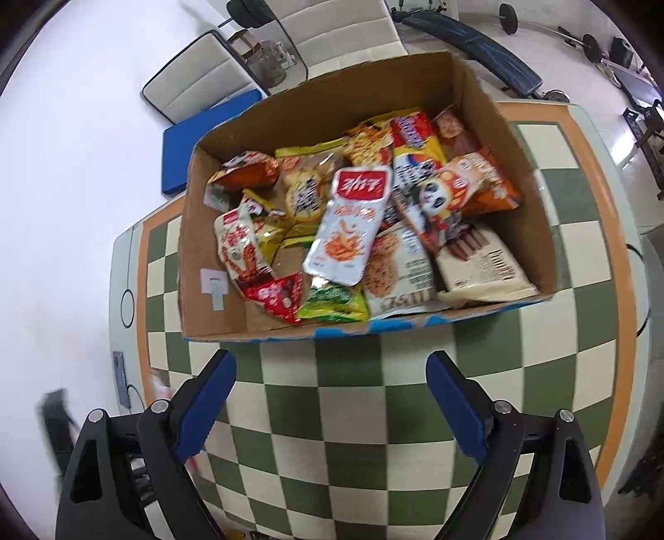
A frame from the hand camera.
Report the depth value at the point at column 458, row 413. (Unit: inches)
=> Somewhere near 2.9 inches.
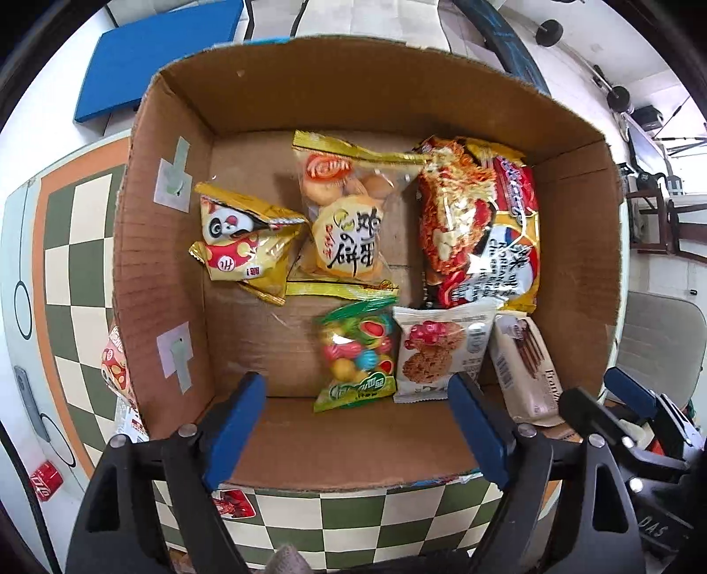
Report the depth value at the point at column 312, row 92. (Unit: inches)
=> Somewhere near 5.2 inches.
